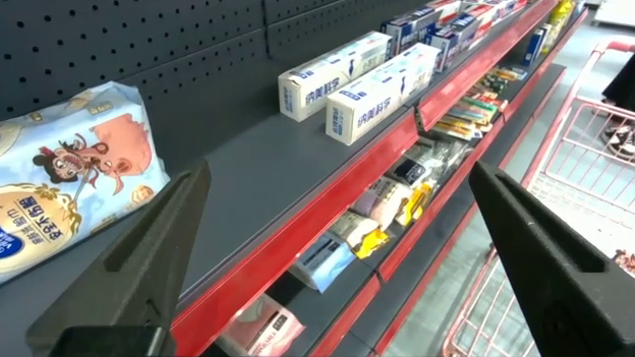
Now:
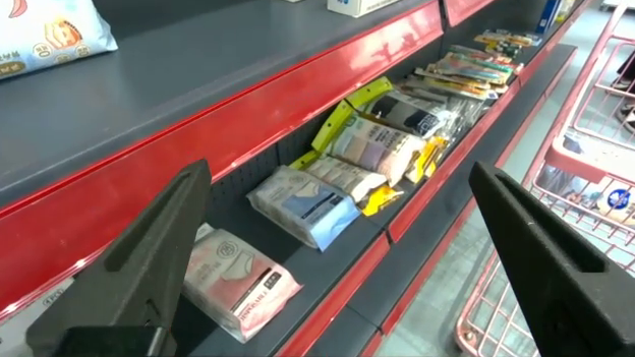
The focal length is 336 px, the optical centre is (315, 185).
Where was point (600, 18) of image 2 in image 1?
[592, 34]
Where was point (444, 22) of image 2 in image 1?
[419, 129]
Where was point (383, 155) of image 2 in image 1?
[375, 202]
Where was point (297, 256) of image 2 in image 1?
[300, 298]
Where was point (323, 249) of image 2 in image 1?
[322, 291]
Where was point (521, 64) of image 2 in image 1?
[505, 101]
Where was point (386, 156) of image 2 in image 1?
[377, 203]
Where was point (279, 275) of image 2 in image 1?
[285, 317]
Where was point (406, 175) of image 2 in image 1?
[396, 219]
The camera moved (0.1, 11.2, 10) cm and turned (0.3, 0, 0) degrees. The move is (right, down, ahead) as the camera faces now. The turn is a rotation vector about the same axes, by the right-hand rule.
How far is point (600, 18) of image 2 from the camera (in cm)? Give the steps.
In image 1: (592, 34)
Lens distortion: small
With the camera's turn undone = (592, 34) rotated by (-0.3, 0, 0) degrees = (591, 36)
Shift in y = 36 - 18 = 18 px
Pixels from centre = 36 - 185 = -149 px
Depth = (focal length * move down - pixels from centre * move ahead) / shift = (336 * 11.2 - (-149) * 10) / 18 = (3763.2 - (-1490)) / 18 = 5253.2 / 18 = 291.8 cm
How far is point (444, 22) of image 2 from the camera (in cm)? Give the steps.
In image 1: (419, 129)
Lens distortion: small
With the camera's turn undone = (419, 129) rotated by (-0.3, 0, 0) degrees = (419, 131)
Shift in y = 131 - 22 = 109 px
Pixels from centre = 131 - 185 = -54 px
Depth = (focal length * move down - pixels from centre * move ahead) / shift = (336 * 11.2 - (-54) * 10) / 109 = (3763.2 - (-540)) / 109 = 4303.2 / 109 = 39.5 cm
